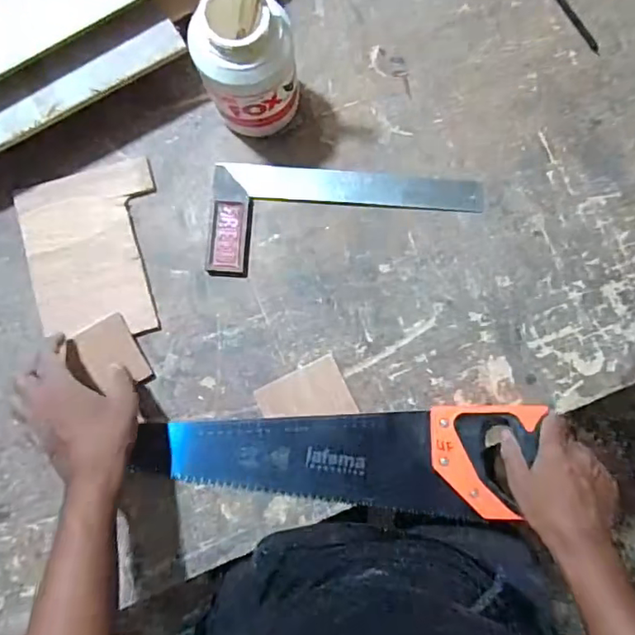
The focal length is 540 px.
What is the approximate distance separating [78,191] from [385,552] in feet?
1.596

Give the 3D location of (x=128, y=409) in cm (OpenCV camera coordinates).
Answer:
(-17.5, 8.3, 52.5)

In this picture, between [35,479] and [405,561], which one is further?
[35,479]

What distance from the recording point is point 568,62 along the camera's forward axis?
60.9cm

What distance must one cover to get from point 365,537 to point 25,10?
0.635 meters

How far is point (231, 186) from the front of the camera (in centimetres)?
59.8

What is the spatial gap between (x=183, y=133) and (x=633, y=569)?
1.443 metres

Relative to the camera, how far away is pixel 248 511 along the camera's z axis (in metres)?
0.585

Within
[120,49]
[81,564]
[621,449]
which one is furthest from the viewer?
[621,449]

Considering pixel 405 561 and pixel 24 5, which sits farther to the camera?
pixel 24 5

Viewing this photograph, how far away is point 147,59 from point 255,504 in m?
0.480

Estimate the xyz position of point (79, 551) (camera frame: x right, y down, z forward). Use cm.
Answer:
(-18.3, 17.9, 44.7)

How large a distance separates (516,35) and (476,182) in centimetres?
18.8

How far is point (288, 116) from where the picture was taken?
0.605 m

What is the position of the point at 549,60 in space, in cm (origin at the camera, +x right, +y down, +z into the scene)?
(27.7, -30.6, 61.0)

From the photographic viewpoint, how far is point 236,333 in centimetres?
59.9

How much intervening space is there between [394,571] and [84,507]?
259 mm

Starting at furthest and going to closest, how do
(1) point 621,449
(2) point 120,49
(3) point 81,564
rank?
(1) point 621,449 → (2) point 120,49 → (3) point 81,564

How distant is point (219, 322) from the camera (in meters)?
0.601

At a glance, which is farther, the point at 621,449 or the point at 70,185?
the point at 621,449

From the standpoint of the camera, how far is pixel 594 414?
134.3cm

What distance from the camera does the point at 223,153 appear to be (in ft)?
1.981

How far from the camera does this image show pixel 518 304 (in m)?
0.594
